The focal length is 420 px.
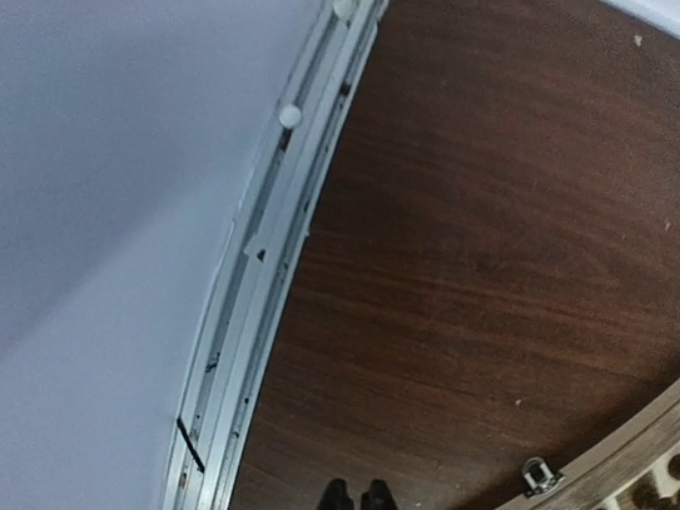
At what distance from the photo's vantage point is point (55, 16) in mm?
98

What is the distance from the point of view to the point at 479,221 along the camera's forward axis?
246mm

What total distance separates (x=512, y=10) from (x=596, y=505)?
0.347 m

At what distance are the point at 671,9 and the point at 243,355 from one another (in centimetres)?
46.0

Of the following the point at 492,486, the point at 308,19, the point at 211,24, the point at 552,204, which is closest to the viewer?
the point at 211,24

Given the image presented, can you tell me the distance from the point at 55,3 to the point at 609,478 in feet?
1.098

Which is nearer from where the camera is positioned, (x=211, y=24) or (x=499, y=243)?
(x=211, y=24)

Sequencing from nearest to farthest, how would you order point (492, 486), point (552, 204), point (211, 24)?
point (211, 24), point (492, 486), point (552, 204)

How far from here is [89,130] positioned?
0.132 m

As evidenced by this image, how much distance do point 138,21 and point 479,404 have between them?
0.842 ft

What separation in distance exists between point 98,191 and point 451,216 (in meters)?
0.191

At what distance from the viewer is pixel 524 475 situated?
0.709ft

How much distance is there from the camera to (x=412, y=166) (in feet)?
0.838

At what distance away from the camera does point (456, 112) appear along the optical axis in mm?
259

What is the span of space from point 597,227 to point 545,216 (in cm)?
3.9

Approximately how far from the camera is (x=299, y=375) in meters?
0.241

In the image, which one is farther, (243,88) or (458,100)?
(458,100)

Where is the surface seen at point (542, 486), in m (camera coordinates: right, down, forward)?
(0.120, 0.136, 0.203)

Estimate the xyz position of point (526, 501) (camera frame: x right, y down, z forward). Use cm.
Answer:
(11.0, 14.5, 20.2)

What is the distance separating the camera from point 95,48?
0.393 ft

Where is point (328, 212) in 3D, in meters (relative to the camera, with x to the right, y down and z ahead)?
(-0.007, -0.026, 0.256)

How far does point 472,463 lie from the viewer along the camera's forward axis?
0.222 meters

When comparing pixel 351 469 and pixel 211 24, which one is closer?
pixel 211 24
